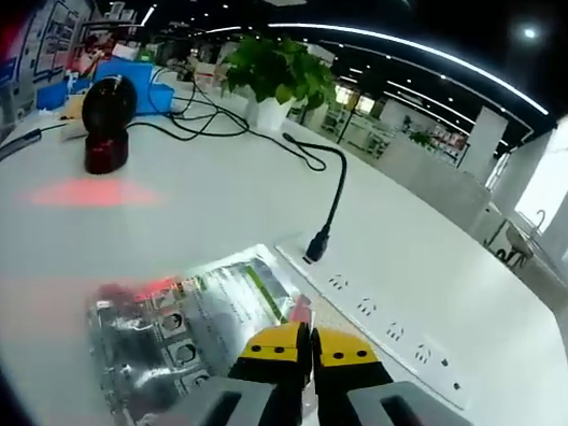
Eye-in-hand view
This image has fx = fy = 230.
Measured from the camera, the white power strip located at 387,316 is 0.209 m away.
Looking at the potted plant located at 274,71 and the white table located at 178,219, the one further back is the potted plant.
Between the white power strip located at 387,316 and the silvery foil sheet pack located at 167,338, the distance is 0.211 m.
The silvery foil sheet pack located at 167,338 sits 0.122 m from the camera.
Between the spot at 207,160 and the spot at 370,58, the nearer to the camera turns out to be the spot at 207,160.
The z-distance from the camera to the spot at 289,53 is 0.500 m.
